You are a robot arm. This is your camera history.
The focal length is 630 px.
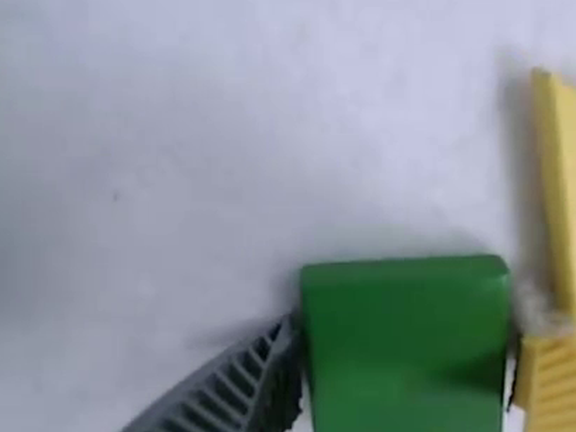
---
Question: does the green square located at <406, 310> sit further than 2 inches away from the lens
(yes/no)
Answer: yes

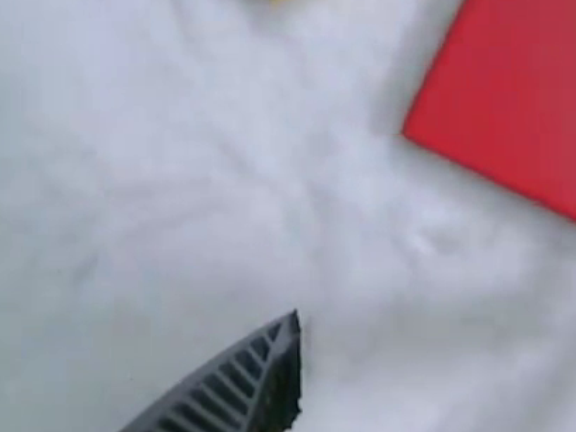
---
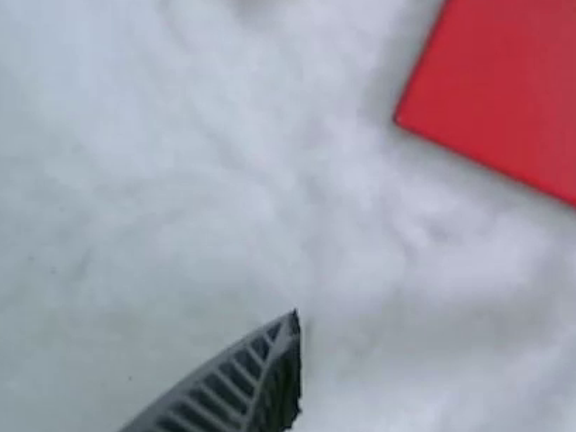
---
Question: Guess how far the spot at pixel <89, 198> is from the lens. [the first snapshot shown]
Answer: 4.4 inches

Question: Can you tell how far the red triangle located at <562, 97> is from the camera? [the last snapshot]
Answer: 4.4 inches

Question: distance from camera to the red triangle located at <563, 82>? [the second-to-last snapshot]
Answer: 4.4 inches

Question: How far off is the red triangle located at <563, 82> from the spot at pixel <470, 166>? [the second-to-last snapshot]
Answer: 0.9 inches

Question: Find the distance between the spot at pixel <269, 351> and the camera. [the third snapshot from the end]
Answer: 4.3 inches

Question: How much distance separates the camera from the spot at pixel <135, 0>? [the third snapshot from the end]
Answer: 3.9 inches

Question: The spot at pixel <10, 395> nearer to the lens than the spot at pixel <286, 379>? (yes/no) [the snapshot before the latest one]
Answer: no

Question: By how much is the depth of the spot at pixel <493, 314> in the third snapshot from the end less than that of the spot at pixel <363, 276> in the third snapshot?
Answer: 1.1 inches

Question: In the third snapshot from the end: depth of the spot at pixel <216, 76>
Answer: 4.0 inches

